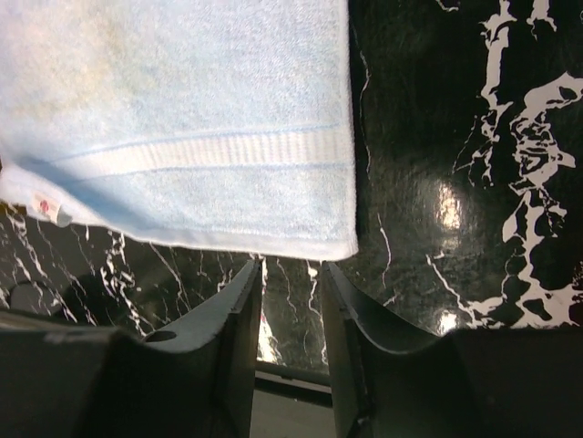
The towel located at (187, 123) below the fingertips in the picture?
no
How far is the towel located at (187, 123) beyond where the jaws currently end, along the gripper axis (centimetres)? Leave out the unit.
11.5
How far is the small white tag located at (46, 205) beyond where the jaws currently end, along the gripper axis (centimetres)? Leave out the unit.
12.0
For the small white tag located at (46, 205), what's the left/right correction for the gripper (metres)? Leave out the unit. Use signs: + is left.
+0.205
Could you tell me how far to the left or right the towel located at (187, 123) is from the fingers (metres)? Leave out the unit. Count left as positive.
+0.067
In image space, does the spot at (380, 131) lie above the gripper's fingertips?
yes
